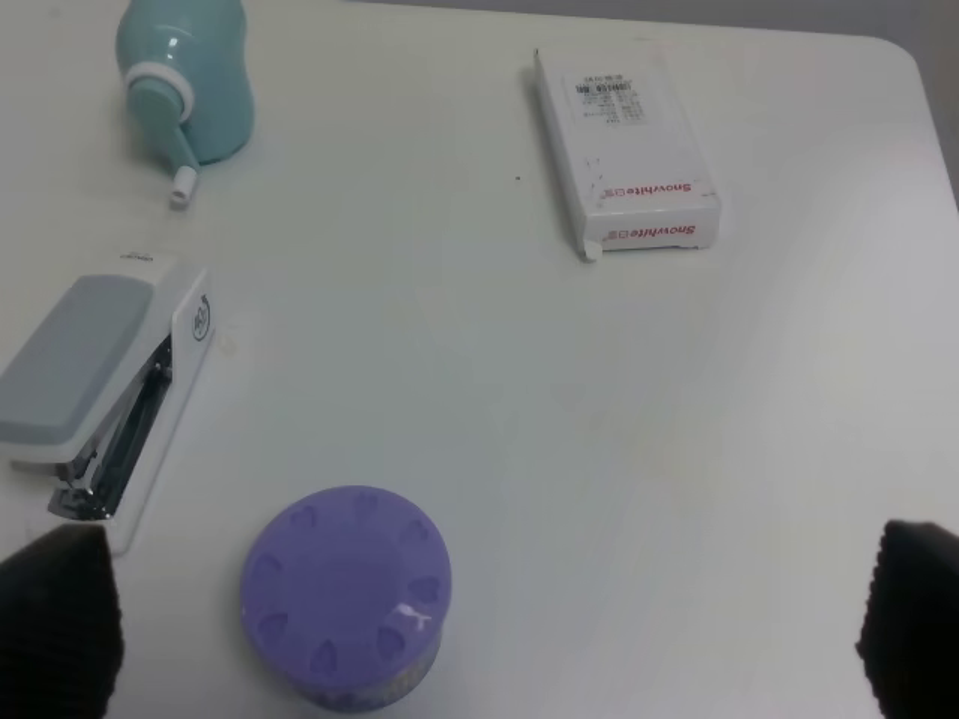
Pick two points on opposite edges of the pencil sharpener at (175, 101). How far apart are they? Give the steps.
True span ≈ 7.3 cm
Endpoints: (126, 106), (250, 95)
Span in the image = √((250 - 126)² + (106 - 95)²) = 124 px
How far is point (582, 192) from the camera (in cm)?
48.5
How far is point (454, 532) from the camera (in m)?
0.397
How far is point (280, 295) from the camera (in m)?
0.478
